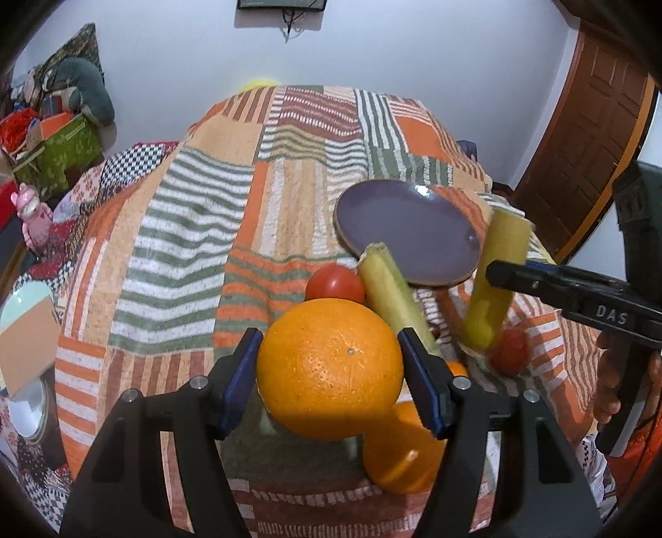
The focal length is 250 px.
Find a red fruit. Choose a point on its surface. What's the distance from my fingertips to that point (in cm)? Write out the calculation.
Where the fingertips would meet: at (331, 333), depth ≈ 13.1 cm
Red fruit: at (332, 281), depth ≈ 20.1 cm
Ahead = object depth - fingertip depth = 20.1 - 13.1 = 7.0 cm
Right of the fingertips ≈ 0.1 cm
Down from the fingertips ≈ -2.4 cm
Total distance = √(ahead² + right² + down²) = √(7.0² + 0.1² + (-2.4)²) = 7.4 cm
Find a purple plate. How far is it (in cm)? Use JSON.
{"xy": [433, 243], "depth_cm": 29.6}
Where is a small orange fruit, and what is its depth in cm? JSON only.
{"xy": [329, 359], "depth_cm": 8.6}
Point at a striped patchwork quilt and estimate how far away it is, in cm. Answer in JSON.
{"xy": [205, 249], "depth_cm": 24.1}
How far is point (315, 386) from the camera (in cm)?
8.2
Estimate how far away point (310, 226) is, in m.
0.287
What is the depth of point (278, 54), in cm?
88.6
